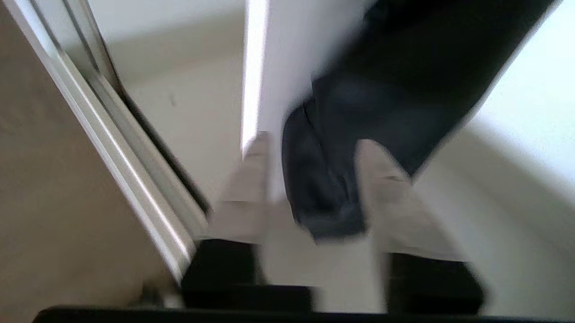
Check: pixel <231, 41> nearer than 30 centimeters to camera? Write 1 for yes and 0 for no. 0
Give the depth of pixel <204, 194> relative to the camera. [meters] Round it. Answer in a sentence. The estimated depth of pixel <204, 194> from the camera is 0.48 meters.
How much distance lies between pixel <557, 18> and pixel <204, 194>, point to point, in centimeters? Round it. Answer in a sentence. The distance from pixel <557, 18> to pixel <204, 194> is 55 centimeters.
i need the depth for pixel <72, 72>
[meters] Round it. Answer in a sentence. The camera is separated from pixel <72, 72> by 0.51 meters.
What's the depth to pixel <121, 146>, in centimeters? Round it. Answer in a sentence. Relative to the camera, pixel <121, 146> sits at a depth of 47 centimeters.
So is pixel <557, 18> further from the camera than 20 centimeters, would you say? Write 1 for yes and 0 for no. 1
